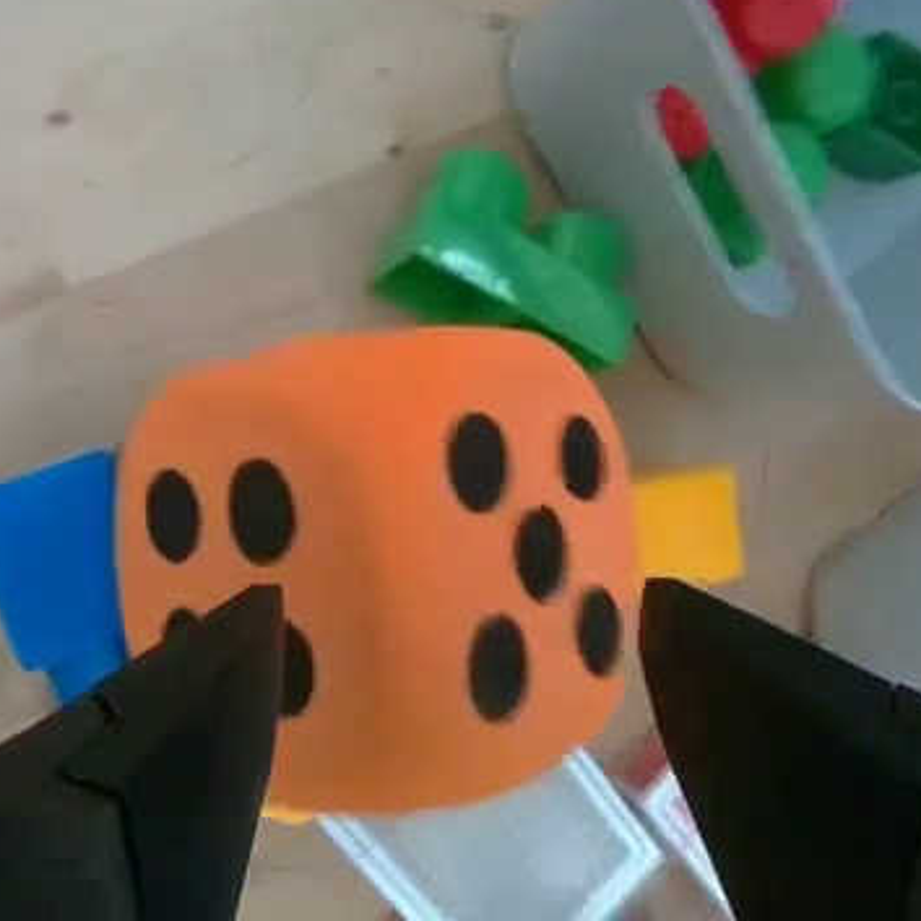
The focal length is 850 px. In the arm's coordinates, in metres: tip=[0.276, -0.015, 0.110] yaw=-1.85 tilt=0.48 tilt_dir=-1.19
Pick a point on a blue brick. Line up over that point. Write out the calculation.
Blue brick: pixel (42, 563)
Where the gripper would land: (404, 582)
Gap right in the picture ≈ -0.050 m
Gap up in the picture ≈ -0.004 m
Picture right, in the arm's axes = (cos(yaw), sin(yaw)) = (cos(-1.85), sin(-1.85)) = (-0.276, -0.961)
Picture up, in the arm's axes = (-sin(yaw), cos(yaw)) = (0.961, -0.276)
Move = gap right * picture right + gap up * picture up = -0.050 * (-0.276, -0.961) + (-0.004) * (0.961, -0.276) = (0.010, 0.049) m
Target = tip + move = (0.276, -0.015) + (0.010, 0.049) = (0.286, 0.034) m
Length of the move = sqrt(0.010^2 + 0.049^2) = 0.050 m
Lined up before the move (within 0.02 m)? 0.050 >= 0.02, so no
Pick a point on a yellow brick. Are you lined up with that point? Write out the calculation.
Yellow brick: pixel (690, 526)
Where the gripper would land: (404, 582)
Gap right in the picture ≈ 0.110 m
Gap up in the picture ≈ -0.005 m, ignoring height (the point only appears above the landing spot because of the viewpoint)
Picture right, in the arm's axes = (cos(yaw), sin(yaw)) = (cos(-1.85), sin(-1.85)) = (-0.276, -0.961)
Picture up, in the arm's axes = (-sin(yaw), cos(yaw)) = (0.961, -0.276)
Move = gap right * picture right + gap up * picture up = 0.110 * (-0.276, -0.961) + (-0.005) * (0.961, -0.276) = (-0.035, -0.104) m
Target = tip + move = (0.276, -0.015) + (-0.035, -0.104) = (0.241, -0.119) m
Length of the move = sqrt((-0.035)^2 + (-0.104)^2) = 0.110 m
Lined up (within 0.02 m)? 0.110 >= 0.02, so no
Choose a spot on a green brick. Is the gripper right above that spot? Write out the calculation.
Green brick: pixel (511, 258)
Where the gripper would land: (404, 582)
Gap right in the picture ≈ 0.056 m
Gap up in the picture ≈ 0.062 m
Picture right, in the arm's axes = (cos(yaw), sin(yaw)) = (cos(-1.85), sin(-1.85)) = (-0.276, -0.961)
Picture up, in the arm's axes = (-sin(yaw), cos(yaw)) = (0.961, -0.276)
Move = gap right * picture right + gap up * picture up = 0.056 * (-0.276, -0.961) + 0.062 * (0.961, -0.276) = (0.044, -0.071) m
Target = tip + move = (0.276, -0.015) + (0.044, -0.071) = (0.320, -0.086) m
Length of the move = sqrt(0.044^2 + (-0.071)^2) = 0.084 m
Lined up (within 0.02 m)? 0.084 >= 0.02, so no
